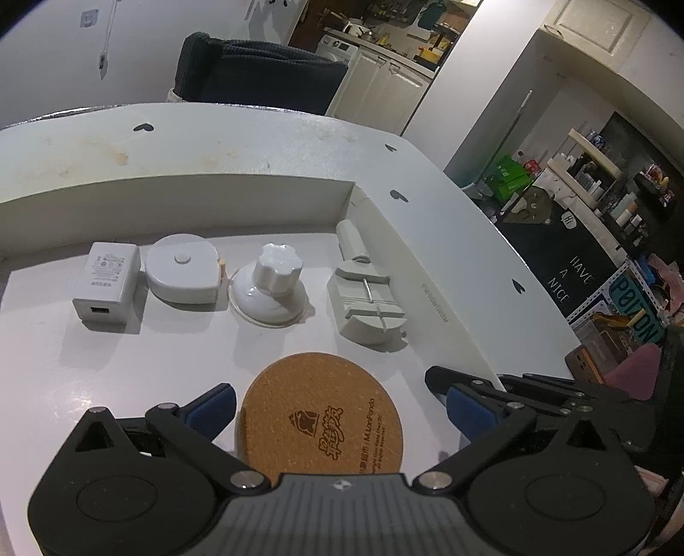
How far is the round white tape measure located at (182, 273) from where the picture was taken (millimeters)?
179 mm
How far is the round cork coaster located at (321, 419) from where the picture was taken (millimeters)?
168 mm
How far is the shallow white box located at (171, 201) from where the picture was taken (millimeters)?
196 mm
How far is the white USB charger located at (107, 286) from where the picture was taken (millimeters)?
145 mm
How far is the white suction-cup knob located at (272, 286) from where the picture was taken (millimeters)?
192 mm
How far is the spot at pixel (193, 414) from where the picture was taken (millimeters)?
96 mm
